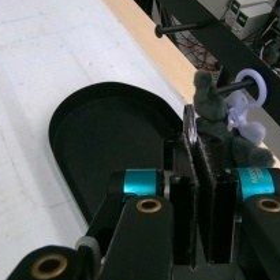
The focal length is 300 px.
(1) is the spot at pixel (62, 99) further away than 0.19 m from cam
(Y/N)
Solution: Y
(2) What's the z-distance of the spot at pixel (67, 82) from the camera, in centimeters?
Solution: 43.1 cm
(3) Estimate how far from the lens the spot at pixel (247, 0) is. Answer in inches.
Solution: 63.8 in
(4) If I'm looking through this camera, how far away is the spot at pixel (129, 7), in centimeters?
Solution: 59.1 cm
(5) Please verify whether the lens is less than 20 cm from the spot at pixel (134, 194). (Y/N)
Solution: Y
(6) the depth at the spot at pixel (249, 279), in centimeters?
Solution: 6.9 cm
